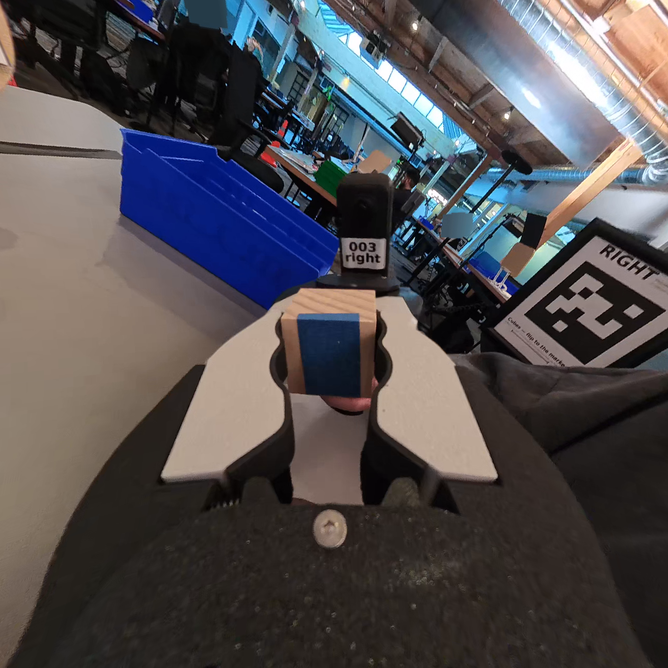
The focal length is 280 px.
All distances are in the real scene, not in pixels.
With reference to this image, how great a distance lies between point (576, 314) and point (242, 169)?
2.356ft

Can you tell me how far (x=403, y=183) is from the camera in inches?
146.19

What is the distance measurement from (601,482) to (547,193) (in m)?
6.384

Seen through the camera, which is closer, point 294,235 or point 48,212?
point 48,212

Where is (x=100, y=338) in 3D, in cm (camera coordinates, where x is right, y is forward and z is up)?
(-20.2, 24.2, -0.3)

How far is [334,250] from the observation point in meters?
0.552

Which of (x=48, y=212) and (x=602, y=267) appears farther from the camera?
(x=602, y=267)

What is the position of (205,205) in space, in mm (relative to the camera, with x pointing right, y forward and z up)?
(-159, 347, 159)

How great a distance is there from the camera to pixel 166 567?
4.5cm

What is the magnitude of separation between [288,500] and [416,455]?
21.2 centimetres

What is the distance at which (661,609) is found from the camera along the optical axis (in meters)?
0.213

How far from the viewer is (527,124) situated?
458.3cm

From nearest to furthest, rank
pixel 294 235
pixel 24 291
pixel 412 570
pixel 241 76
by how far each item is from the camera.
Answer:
1. pixel 412 570
2. pixel 24 291
3. pixel 294 235
4. pixel 241 76

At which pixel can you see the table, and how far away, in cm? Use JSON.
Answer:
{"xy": [72, 289], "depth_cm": 26.0}

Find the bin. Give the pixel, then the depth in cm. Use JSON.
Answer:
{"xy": [216, 216], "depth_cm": 35.2}

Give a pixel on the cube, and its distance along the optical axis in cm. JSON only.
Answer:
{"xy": [336, 301], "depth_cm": 12.7}

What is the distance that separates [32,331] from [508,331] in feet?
2.602

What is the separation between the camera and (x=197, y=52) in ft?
8.257

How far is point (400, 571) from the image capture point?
0.145ft

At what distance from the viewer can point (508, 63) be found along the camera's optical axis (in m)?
3.089
